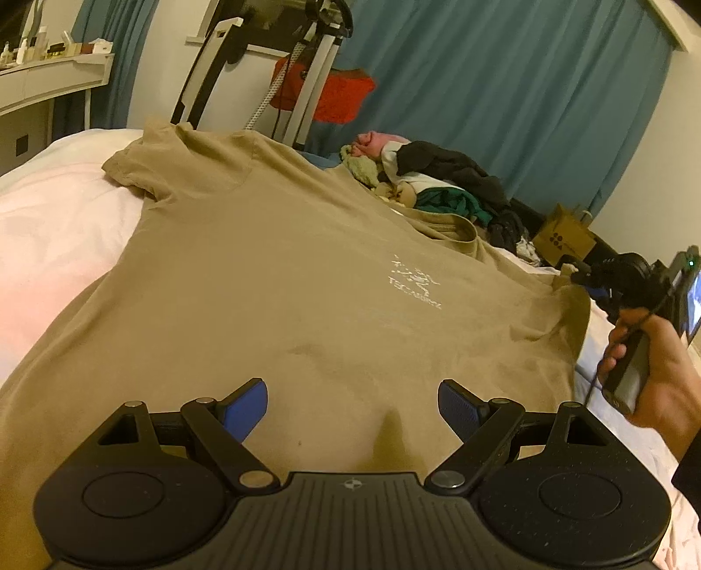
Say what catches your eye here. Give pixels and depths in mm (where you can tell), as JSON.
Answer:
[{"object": "teal curtain", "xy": [504, 97], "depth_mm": 1205}, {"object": "small white printed logo", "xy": [414, 283], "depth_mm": 309}, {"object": "bed", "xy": [57, 211]}, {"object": "tan T-shirt", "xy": [272, 281], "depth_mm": 240}]

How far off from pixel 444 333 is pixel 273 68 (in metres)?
1.48

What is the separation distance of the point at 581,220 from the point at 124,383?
1842 mm

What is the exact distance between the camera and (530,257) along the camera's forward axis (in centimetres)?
125.2

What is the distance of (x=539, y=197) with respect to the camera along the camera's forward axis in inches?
60.83

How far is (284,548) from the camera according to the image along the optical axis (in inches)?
1.68

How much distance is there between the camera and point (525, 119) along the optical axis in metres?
1.27

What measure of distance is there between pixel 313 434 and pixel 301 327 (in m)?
0.08

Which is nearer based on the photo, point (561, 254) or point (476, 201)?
point (476, 201)

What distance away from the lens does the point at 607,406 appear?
13.47 inches

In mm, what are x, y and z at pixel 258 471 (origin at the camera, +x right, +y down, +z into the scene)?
(-21, 36, 64)

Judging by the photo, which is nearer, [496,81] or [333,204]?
[333,204]

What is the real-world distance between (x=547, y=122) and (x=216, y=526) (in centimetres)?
184.2

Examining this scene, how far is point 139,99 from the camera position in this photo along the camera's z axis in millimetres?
1119

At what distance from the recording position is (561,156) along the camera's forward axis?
54.60 inches

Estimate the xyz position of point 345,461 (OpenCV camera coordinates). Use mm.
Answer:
(-5, 81, 158)

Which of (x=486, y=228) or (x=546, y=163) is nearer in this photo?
(x=486, y=228)

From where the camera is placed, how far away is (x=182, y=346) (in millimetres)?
171
